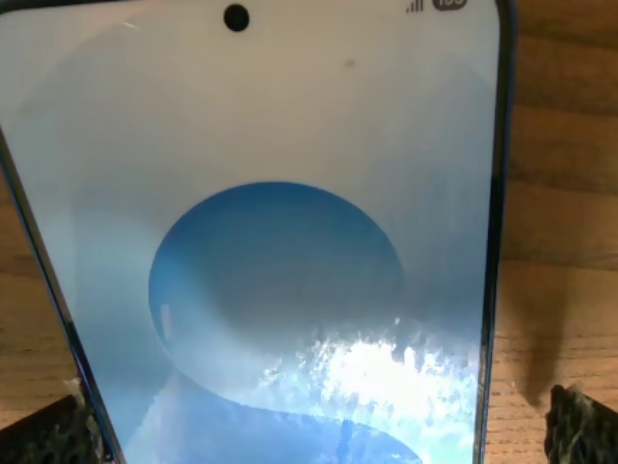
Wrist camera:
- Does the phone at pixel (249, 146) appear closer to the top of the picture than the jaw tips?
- Yes
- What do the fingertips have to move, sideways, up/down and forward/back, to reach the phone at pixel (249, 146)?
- Left: 1.3 centimetres, then up: 5.5 centimetres, then forward: 0.4 centimetres
